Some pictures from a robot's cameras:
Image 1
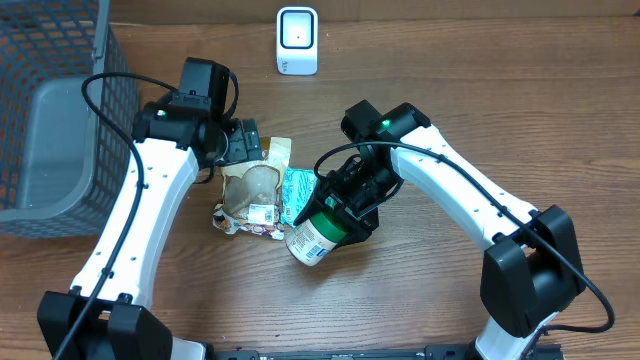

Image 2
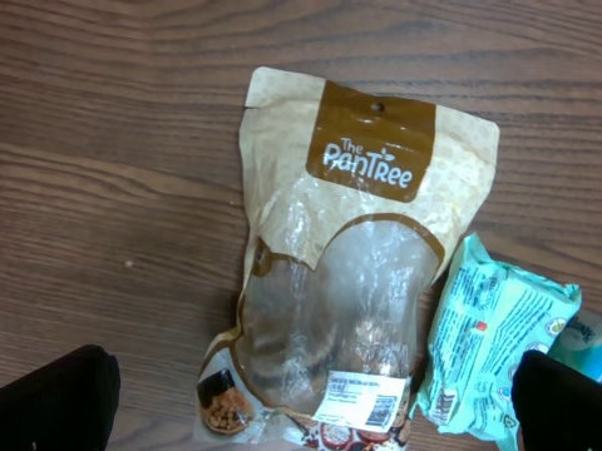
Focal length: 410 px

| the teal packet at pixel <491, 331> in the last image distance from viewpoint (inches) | 9.3 |
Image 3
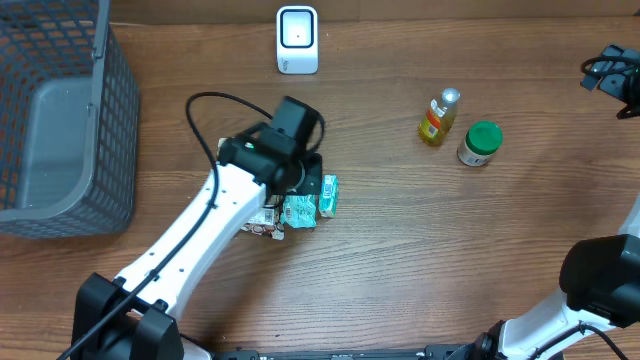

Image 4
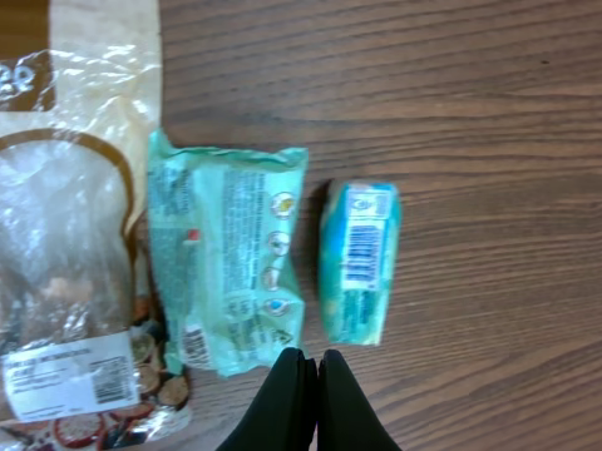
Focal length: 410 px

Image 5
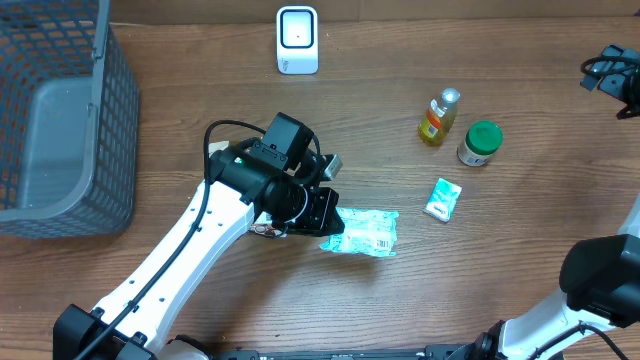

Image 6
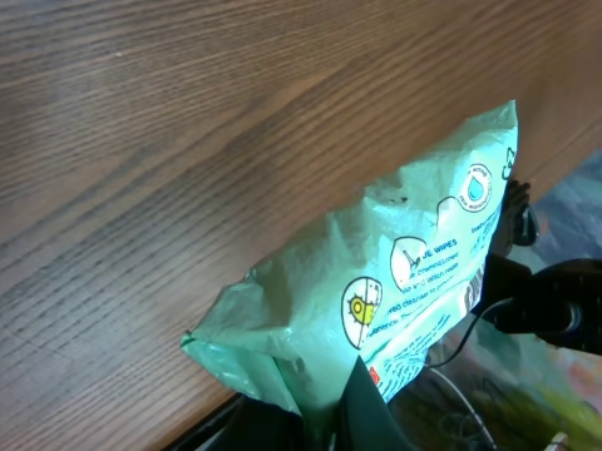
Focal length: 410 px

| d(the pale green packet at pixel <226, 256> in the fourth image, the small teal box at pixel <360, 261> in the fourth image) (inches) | 2.4 |
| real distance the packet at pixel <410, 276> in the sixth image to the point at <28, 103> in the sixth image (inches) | 7.4 |
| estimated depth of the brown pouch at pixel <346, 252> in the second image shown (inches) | 9.2 |
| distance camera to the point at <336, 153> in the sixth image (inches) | 11.9 |
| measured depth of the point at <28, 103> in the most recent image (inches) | 7.3 |
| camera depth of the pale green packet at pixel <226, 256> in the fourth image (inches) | 7.4 |
